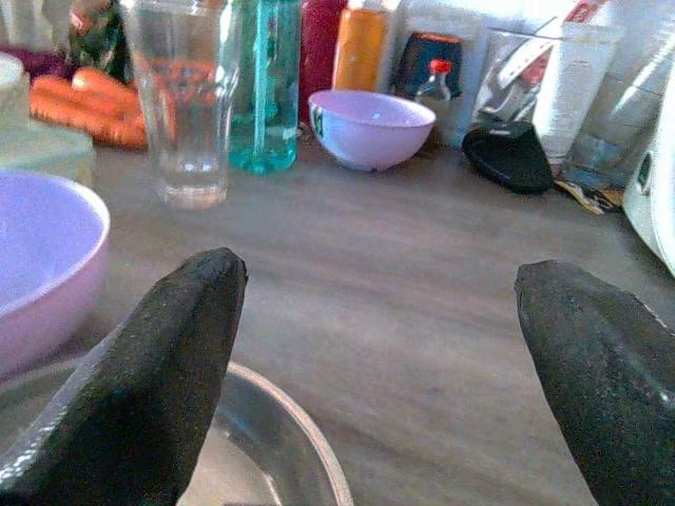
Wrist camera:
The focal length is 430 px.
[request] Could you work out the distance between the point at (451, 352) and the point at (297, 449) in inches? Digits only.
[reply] 4.6
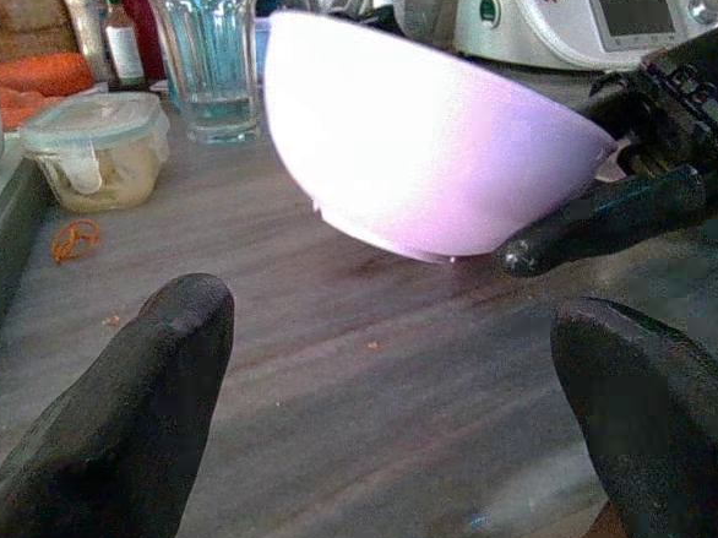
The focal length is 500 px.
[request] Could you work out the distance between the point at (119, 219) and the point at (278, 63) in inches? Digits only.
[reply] 5.6
